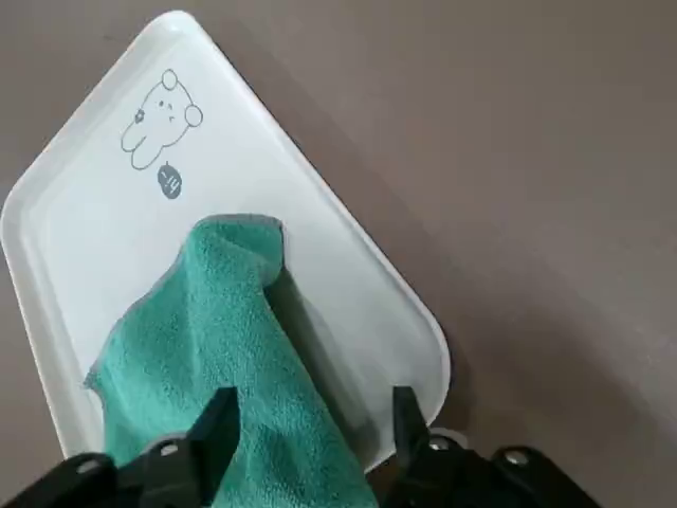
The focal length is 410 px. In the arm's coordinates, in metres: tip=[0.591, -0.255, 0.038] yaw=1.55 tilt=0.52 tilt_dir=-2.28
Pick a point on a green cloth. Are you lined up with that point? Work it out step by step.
Green cloth: pixel (229, 360)
Going straight down, the gripper lands at: (320, 398)
Gap right in the image ~ -0.032 m
Gap up in the image ~ 0.014 m
Image right, in the arm's axes = (cos(yaw), sin(yaw)) = (cos(1.55), sin(1.55)) = (0.021, 1.000)
Image up, in the arm's axes = (-sin(yaw), cos(yaw)) = (-1.000, 0.021)
Move = gap right * image right + gap up * image up = -0.032 * (0.021, 1.000) + 0.014 * (-1.000, 0.021) = (-0.015, -0.032) m
Goal = tip + move = (0.591, -0.255) + (-0.015, -0.032) = (0.576, -0.287) m
Length of the move = sqrt((-0.015)**2 + (-0.032)**2) = 0.035 m
Lined up (within 0.02 m)? 0.035 >= 0.02, so no
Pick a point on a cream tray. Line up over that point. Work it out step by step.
Cream tray: pixel (107, 201)
Going straight down, the gripper lands at: (320, 398)
Gap right in the image ~ -0.179 m
Gap up in the image ~ 0.116 m
Image right, in the arm's axes = (cos(yaw), sin(yaw)) = (cos(1.55), sin(1.55)) = (0.021, 1.000)
Image up, in the arm's axes = (-sin(yaw), cos(yaw)) = (-1.000, 0.021)
Move = gap right * image right + gap up * image up = -0.179 * (0.021, 1.000) + 0.116 * (-1.000, 0.021) = (-0.120, -0.177) m
Goal = tip + move = (0.591, -0.255) + (-0.120, -0.177) = (0.471, -0.432) m
Length of the move = sqrt((-0.120)**2 + (-0.177)**2) = 0.214 m
Lined up before the move (within 0.02 m)? 0.214 >= 0.02, so no
